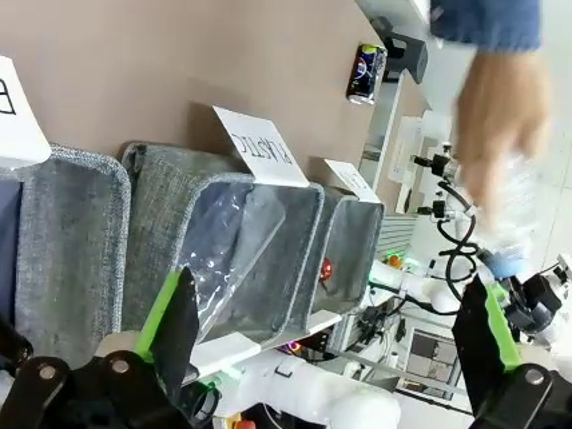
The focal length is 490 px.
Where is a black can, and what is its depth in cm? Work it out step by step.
Location: (369, 63)
Edge pixels: (359, 104), (373, 45)
Size in pixels = sqrt((373 - 359)^2 + (104 - 45)^2) = 61 px
Actual size: about 11.9 cm
Depth = focal length * actual size / size in pixels = 490 * 11.9 / 61 = 95.6 cm
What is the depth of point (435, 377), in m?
2.695
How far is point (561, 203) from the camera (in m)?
3.181
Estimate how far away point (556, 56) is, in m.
3.241
